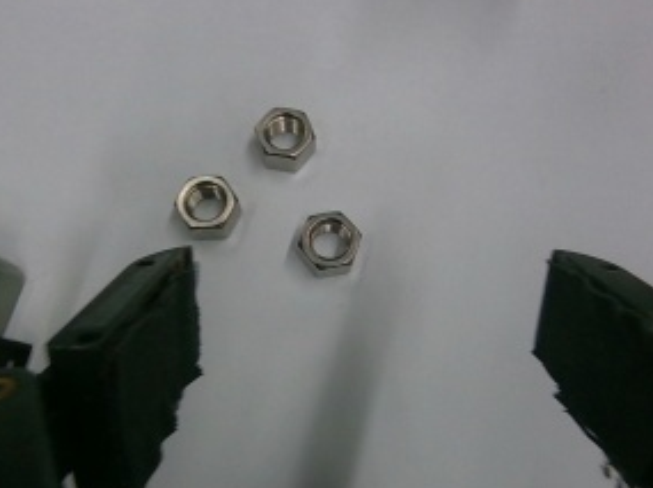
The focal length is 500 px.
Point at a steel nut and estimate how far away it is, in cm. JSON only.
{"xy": [207, 202], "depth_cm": 18.9}
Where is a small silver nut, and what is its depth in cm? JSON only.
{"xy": [285, 122], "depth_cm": 19.4}
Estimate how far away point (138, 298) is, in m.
0.082
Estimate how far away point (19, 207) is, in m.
0.185
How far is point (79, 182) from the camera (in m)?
0.189
